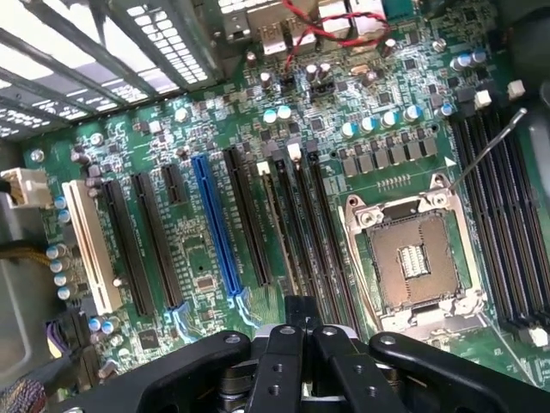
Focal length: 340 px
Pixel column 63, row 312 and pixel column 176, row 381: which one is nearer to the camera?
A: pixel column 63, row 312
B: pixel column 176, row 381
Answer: B
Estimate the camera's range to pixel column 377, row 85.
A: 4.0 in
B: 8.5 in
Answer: B
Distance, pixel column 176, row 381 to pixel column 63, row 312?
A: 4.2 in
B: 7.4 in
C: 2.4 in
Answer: B
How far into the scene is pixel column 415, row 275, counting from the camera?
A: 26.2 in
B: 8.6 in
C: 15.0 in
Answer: B
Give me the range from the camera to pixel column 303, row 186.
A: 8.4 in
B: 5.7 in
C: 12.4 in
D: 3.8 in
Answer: A
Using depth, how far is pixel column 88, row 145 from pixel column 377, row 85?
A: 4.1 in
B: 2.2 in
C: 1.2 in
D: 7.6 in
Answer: D
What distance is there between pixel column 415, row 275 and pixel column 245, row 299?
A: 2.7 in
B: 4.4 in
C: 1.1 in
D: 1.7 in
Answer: B
